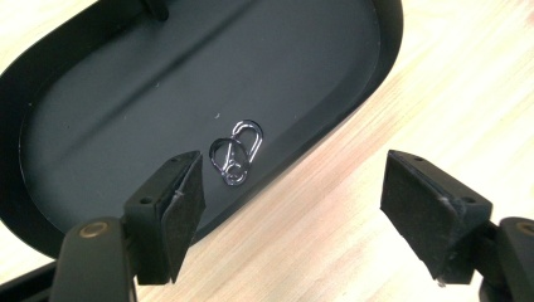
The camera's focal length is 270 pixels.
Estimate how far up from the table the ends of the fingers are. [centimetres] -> 9.2 cm
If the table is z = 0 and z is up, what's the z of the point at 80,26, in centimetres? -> 2.3 cm
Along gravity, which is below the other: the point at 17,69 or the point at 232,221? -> the point at 232,221
